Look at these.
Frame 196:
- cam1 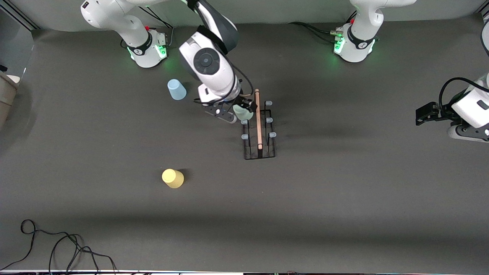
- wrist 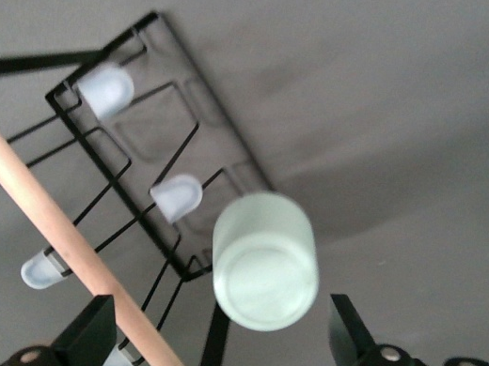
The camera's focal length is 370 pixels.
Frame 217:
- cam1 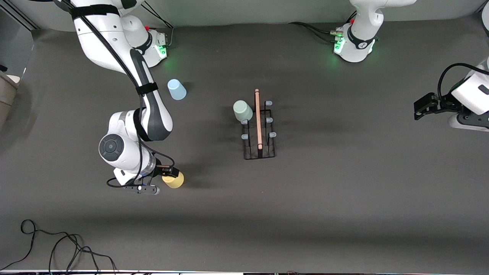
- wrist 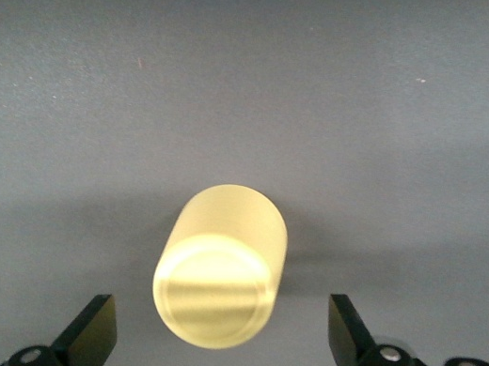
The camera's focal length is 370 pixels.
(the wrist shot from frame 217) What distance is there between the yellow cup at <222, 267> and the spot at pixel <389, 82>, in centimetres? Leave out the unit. 15.7
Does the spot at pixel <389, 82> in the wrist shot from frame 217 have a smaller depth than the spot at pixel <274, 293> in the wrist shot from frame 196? No
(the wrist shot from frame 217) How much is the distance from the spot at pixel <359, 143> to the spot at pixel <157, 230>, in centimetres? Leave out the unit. 14.6
